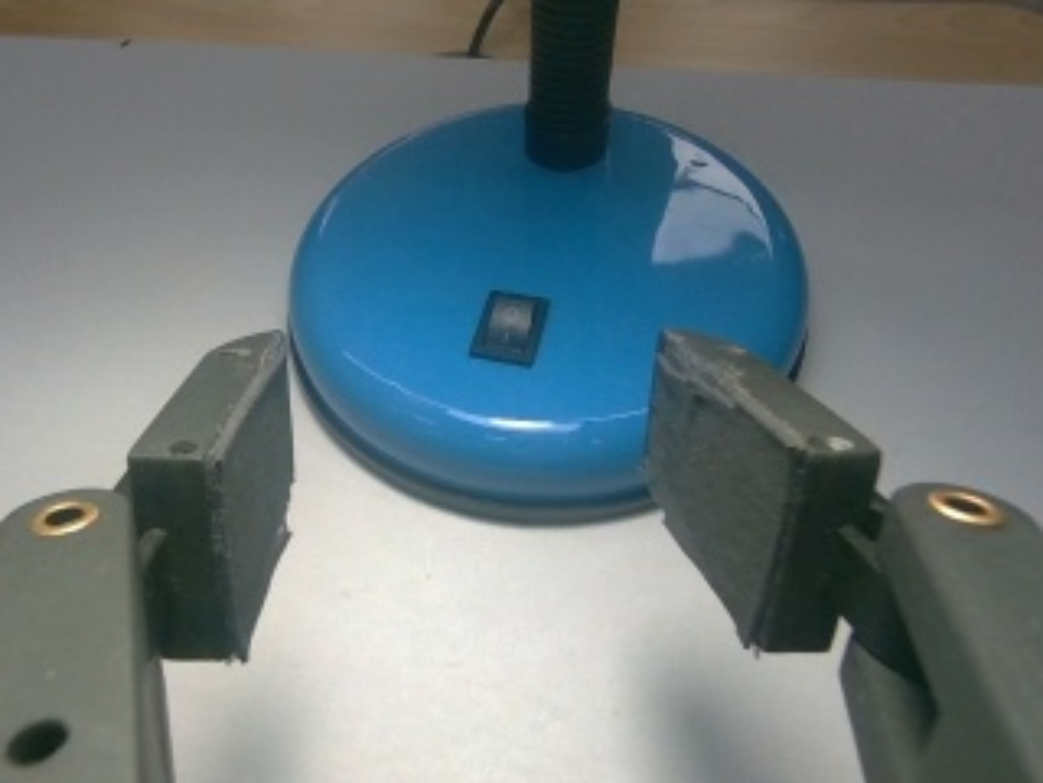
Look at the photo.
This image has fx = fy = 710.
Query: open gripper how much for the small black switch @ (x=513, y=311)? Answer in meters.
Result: 0.014 meters
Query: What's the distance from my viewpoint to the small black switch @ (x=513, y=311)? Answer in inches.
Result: 6.9 inches
